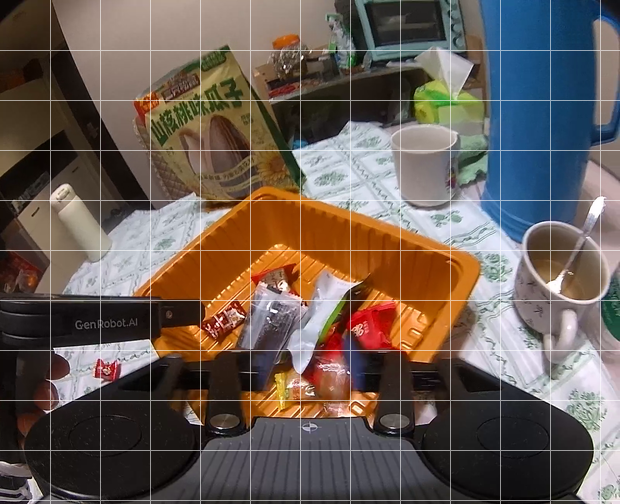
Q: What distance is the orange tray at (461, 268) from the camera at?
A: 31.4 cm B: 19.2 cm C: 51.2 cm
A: B
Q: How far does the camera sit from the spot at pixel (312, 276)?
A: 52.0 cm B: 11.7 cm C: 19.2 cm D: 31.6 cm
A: D
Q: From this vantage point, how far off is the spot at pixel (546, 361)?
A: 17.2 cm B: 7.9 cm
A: A
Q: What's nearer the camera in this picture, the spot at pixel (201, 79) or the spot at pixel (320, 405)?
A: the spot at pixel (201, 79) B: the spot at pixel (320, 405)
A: B
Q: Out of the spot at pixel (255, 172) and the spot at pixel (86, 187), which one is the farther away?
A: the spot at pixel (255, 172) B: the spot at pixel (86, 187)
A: B
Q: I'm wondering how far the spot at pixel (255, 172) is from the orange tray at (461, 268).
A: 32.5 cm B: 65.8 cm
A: A
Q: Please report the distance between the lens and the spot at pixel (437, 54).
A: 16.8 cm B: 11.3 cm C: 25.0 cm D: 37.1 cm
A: D
